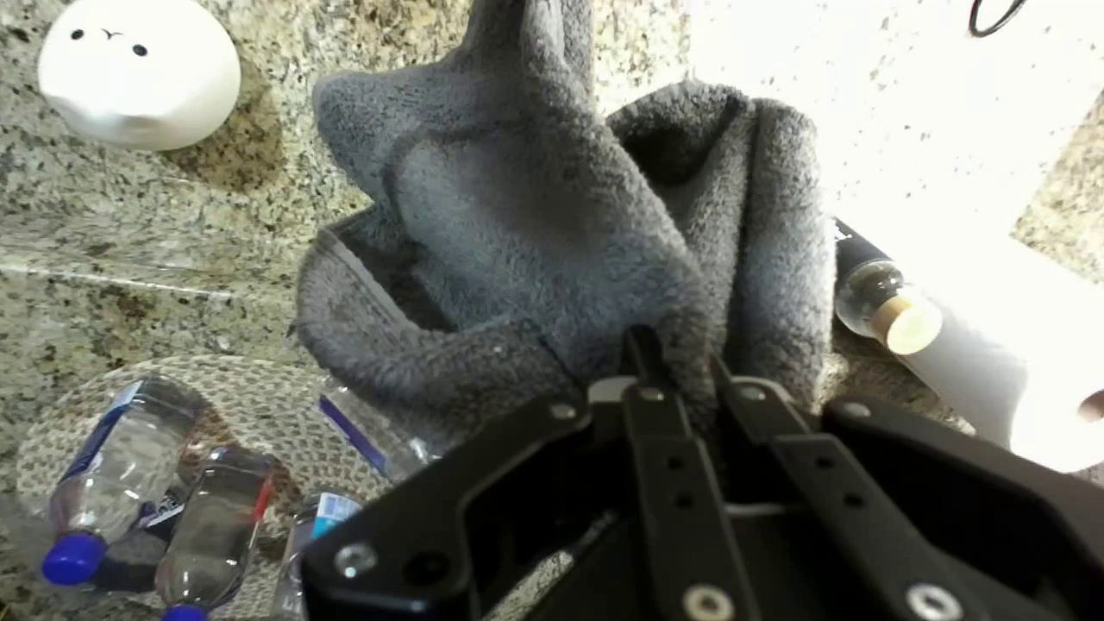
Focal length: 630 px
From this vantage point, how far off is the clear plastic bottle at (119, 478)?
46.7 centimetres from the camera.
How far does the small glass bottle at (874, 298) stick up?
I'd say 22.8 centimetres.
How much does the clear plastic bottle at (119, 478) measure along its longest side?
It's about 18.5 centimetres long.
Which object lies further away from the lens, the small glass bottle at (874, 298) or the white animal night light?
I think the small glass bottle.
